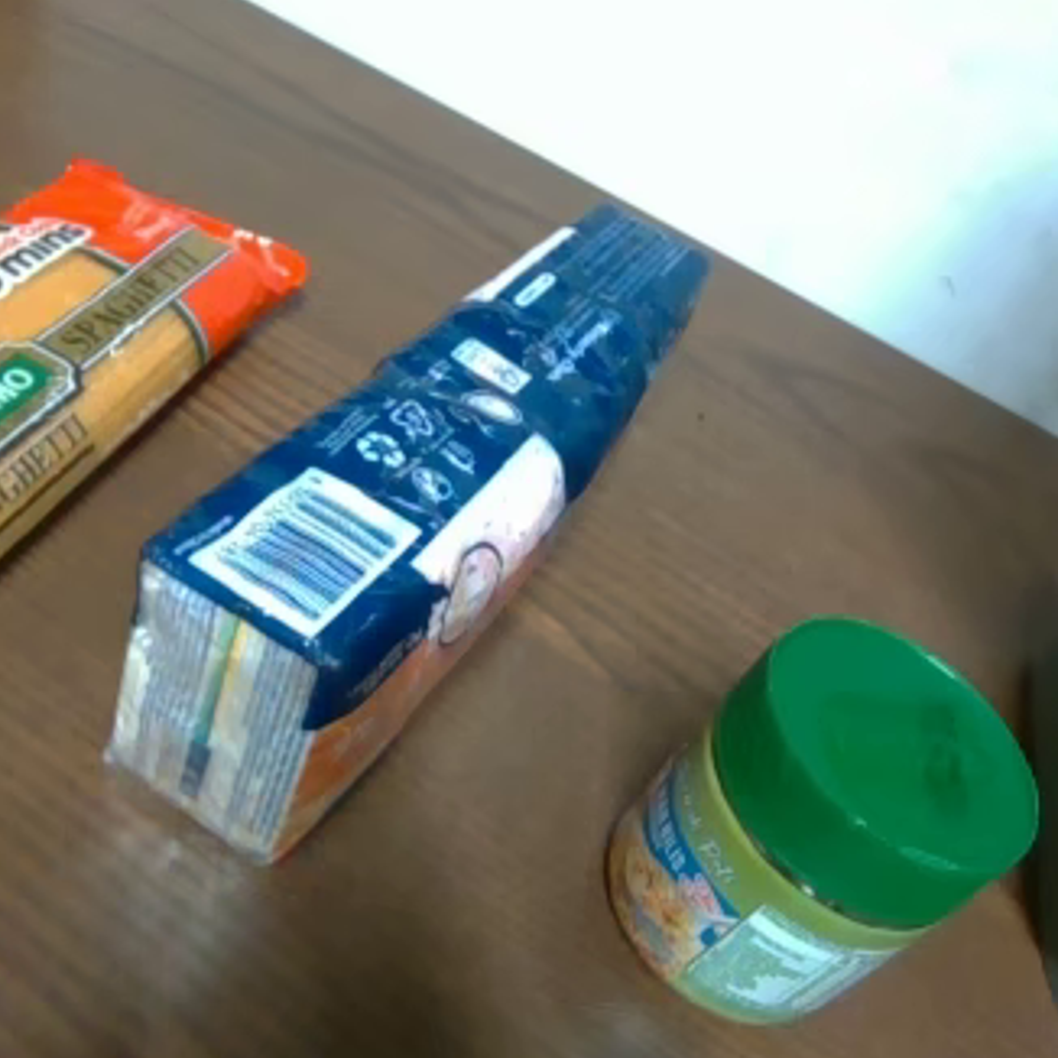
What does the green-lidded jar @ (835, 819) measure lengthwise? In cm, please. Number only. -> 9.9
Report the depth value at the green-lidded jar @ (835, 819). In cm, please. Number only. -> 21.1
